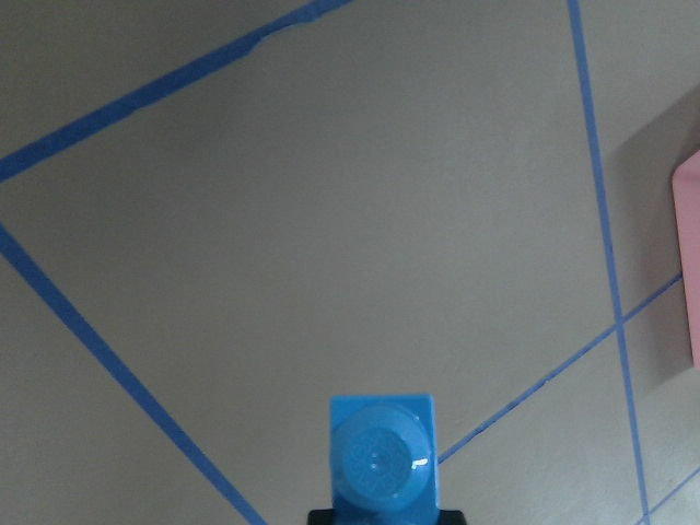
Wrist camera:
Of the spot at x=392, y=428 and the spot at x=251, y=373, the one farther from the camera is the spot at x=251, y=373.
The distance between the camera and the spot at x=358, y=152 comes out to 33 cm.
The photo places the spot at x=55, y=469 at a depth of 32 cm.
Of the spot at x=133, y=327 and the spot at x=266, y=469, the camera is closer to the spot at x=133, y=327.
